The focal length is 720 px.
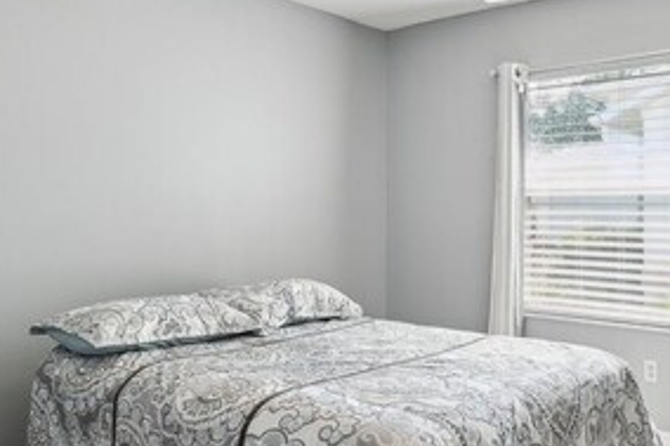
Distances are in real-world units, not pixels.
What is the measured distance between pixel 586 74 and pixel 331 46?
5.26 ft

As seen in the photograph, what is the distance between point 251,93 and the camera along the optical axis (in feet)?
13.5

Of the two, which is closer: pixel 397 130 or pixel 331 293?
pixel 331 293

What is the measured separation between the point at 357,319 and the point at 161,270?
99 centimetres

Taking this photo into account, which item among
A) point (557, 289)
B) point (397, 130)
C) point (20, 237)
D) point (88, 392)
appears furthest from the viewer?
point (397, 130)

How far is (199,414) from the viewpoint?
7.57 feet

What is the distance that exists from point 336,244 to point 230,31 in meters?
1.41

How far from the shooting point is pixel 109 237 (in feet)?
11.8

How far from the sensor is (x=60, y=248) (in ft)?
11.3

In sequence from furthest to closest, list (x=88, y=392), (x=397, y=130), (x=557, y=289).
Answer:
(x=397, y=130) > (x=557, y=289) > (x=88, y=392)

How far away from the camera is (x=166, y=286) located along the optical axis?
12.4 ft

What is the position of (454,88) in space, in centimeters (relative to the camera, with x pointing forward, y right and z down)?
(448, 77, -86)

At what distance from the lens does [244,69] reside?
4091 mm

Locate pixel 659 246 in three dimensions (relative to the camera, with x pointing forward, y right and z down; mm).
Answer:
(3550, 1720, 128)

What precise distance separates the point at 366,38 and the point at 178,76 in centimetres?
145

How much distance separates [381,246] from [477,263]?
0.77 m

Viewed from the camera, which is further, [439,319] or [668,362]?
[439,319]

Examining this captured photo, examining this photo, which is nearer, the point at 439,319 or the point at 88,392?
the point at 88,392

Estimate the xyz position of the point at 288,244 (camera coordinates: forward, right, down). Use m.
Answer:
(4.32, -0.24, 0.12)

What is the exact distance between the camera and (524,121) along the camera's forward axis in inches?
162

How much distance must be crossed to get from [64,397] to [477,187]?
2.53 m

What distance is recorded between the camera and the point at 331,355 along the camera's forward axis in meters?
2.76

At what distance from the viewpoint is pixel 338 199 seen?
4.59 meters
